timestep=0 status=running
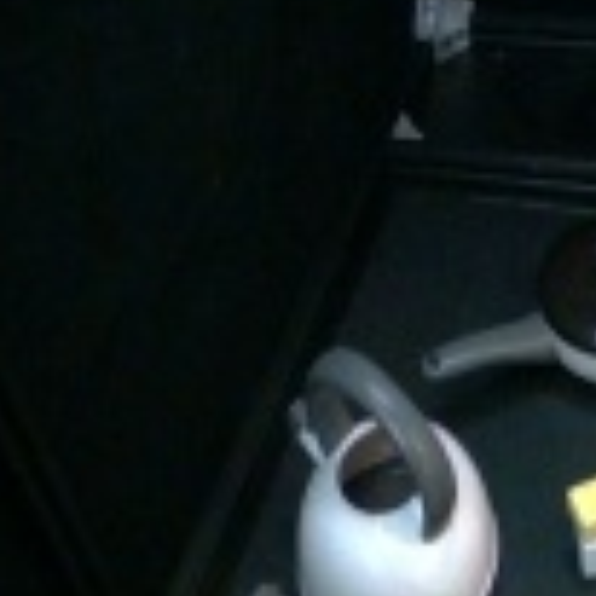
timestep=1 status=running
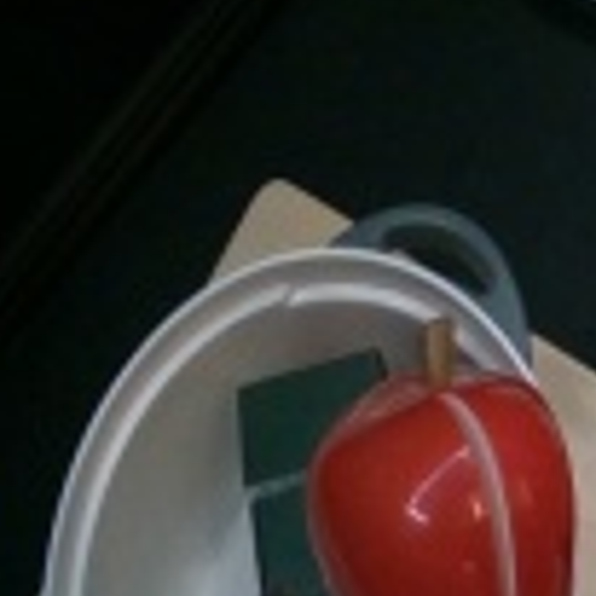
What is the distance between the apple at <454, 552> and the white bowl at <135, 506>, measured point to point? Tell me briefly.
Somewhere around 99 mm.
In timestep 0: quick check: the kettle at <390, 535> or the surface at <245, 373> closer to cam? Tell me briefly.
the kettle at <390, 535>
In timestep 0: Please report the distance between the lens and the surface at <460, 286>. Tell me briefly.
I'd say 681 mm.
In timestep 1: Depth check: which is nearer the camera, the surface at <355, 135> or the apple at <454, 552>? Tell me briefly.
Closer: the apple at <454, 552>
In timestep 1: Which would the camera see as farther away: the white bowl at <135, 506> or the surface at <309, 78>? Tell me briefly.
My answer is the surface at <309, 78>.
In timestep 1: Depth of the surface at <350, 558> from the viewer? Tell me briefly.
Somewhere near 163 mm.
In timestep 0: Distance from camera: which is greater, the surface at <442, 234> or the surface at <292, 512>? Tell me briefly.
The surface at <442, 234>, I'd say.
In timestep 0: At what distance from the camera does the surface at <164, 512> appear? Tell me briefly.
Around 541 mm.
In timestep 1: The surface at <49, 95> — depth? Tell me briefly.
420 mm from the camera.
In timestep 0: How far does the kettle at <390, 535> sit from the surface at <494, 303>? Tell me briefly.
The distance is about 223 mm.
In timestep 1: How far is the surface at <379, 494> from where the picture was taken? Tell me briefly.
Roughly 159 mm.
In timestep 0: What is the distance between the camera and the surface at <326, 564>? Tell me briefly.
498 mm from the camera.
